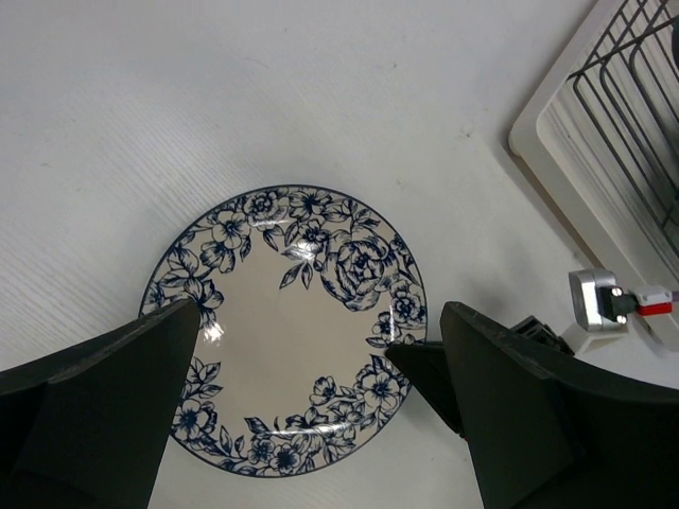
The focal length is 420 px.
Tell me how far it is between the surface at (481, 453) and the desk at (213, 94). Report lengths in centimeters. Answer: Estimated: 28.2cm.
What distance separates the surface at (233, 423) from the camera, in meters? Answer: I'd estimate 0.301m.
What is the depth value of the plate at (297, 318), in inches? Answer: Roughly 12.7in from the viewpoint.
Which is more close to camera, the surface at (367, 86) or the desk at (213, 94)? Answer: The desk at (213, 94) sits closer.
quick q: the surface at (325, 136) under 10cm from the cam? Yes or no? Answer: no
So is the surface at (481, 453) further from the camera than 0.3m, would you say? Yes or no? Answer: no
